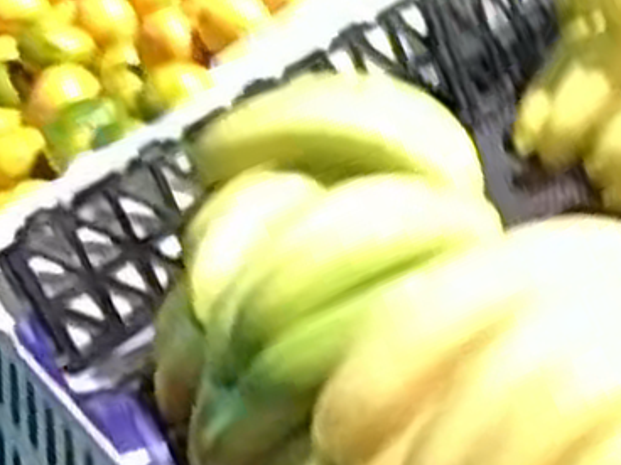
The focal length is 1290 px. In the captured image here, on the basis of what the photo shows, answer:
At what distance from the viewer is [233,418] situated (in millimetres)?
686

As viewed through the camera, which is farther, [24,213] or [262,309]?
[24,213]

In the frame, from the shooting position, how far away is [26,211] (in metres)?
0.815

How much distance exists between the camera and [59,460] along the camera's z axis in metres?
0.701

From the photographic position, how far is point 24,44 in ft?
3.384

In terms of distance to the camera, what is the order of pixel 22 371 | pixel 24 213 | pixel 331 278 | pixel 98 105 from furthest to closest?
pixel 98 105
pixel 24 213
pixel 22 371
pixel 331 278

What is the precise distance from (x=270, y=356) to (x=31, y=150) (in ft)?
1.276

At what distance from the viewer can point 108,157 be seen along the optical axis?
2.727 feet

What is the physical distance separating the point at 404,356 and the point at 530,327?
0.210 ft

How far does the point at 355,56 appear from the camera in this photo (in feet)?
3.020

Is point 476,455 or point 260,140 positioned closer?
point 476,455

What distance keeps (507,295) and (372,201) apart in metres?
0.151

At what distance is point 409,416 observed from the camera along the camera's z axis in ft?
1.769

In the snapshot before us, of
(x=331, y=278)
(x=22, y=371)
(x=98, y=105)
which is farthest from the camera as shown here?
(x=98, y=105)

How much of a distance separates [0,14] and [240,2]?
0.258 meters

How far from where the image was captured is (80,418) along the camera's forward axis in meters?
0.675

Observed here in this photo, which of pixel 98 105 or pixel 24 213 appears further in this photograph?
pixel 98 105

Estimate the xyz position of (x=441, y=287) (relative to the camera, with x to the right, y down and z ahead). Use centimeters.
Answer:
(6.1, 2.6, 59.7)

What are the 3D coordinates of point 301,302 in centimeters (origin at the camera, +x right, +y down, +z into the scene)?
(-0.4, 3.5, 64.9)

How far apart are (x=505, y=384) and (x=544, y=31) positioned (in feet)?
1.749

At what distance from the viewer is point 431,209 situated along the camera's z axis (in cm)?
65.5

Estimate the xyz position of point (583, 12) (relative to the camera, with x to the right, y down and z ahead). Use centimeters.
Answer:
(19.2, -15.6, 89.1)

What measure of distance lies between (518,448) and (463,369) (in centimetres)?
6.0
